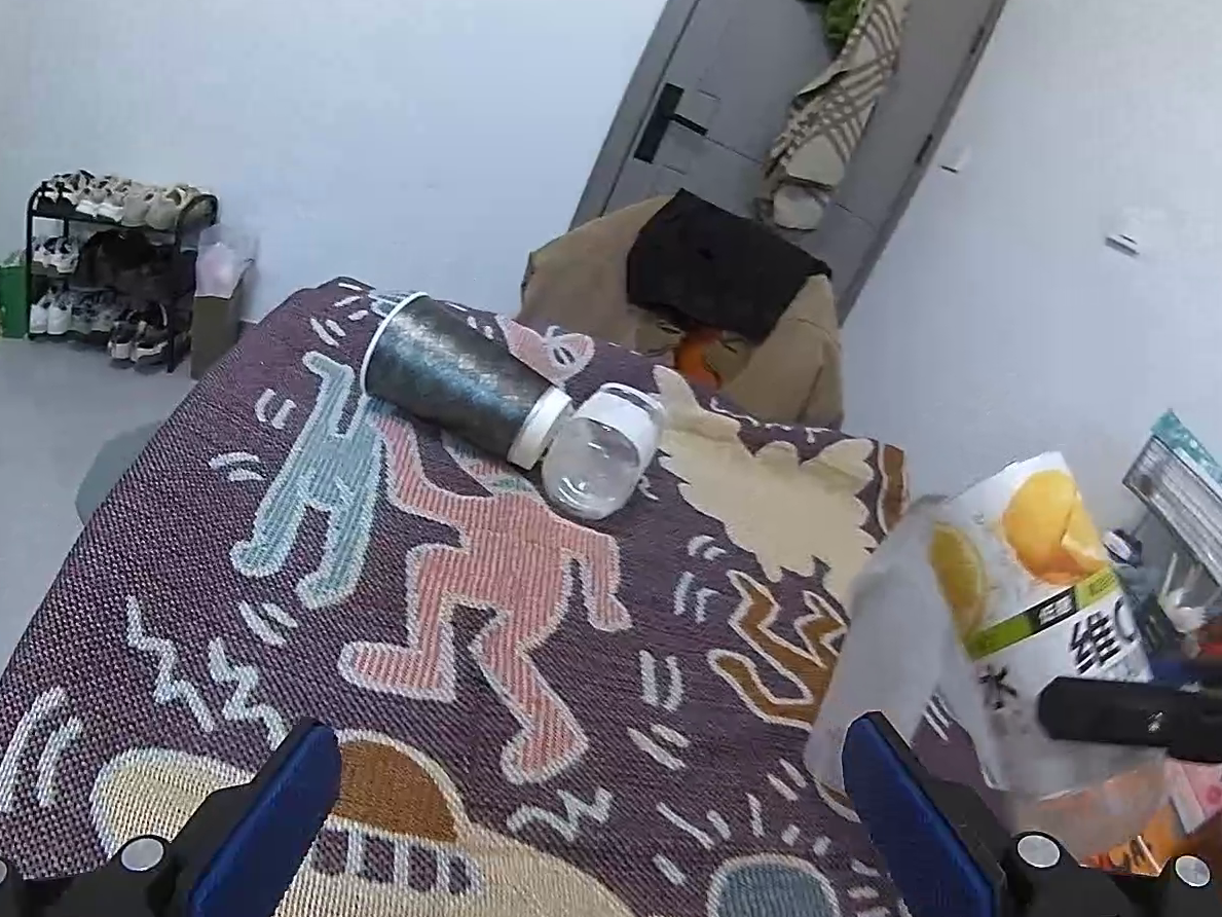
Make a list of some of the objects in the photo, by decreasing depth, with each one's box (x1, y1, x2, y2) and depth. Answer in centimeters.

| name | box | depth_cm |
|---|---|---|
| cardboard box | [190, 282, 245, 379] | 149.4 |
| shoe | [107, 318, 148, 361] | 141.6 |
| shoe | [89, 294, 124, 340] | 139.8 |
| shoe | [145, 188, 180, 230] | 122.5 |
| beige chair | [518, 196, 842, 427] | 105.3 |
| black cloth | [626, 190, 830, 343] | 99.7 |
| dark glitter tumbler | [361, 293, 571, 470] | 40.7 |

